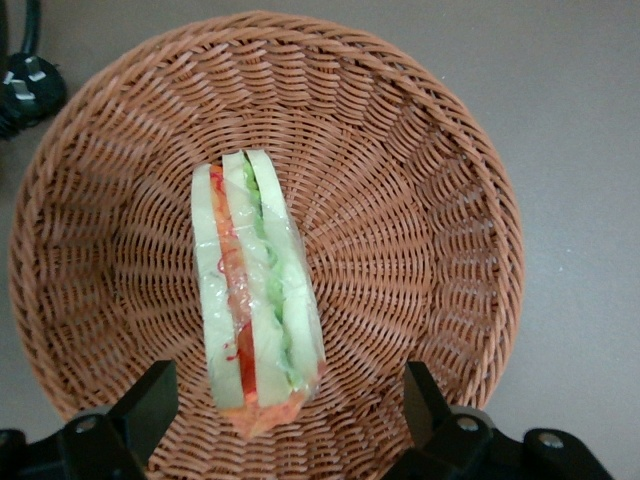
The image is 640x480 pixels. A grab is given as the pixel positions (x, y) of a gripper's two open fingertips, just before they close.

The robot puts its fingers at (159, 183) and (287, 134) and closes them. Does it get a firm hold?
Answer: No

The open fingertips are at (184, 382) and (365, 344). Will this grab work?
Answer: Yes

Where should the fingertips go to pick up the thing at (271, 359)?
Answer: [[166, 297], [345, 276]]

